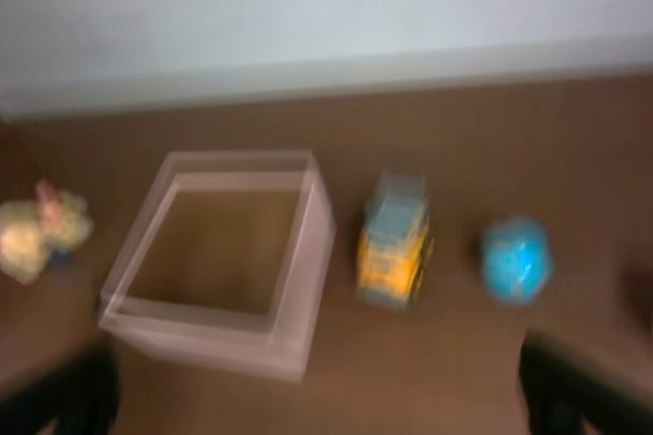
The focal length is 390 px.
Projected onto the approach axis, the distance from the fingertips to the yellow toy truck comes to 270 mm.
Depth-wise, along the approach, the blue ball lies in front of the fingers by 240 mm.
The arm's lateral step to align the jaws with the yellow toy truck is 85 mm to the right.
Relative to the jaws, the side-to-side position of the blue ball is 191 mm to the right.
